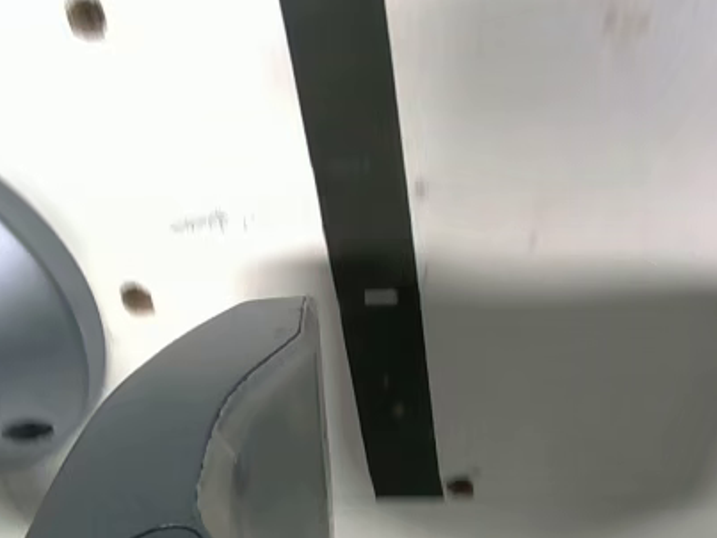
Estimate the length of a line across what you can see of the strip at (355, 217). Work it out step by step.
Real size ≈ 2.0 cm
Edges: (322, 224), (407, 208)
Size in the image = √((407 - 322)² + (224 - 208)²) = 86 px
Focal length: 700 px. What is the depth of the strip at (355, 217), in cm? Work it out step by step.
Depth = focal length × real size / size in the image = 700 × 2.0 / 86 = 16.3 cm
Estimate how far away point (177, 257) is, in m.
0.17
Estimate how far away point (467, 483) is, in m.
0.20
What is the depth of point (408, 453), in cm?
19.5
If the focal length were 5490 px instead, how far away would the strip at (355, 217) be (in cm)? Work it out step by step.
Depth = focal length × real size / size in the image = 5490 × 2.0 / 86 = 127.7 cm
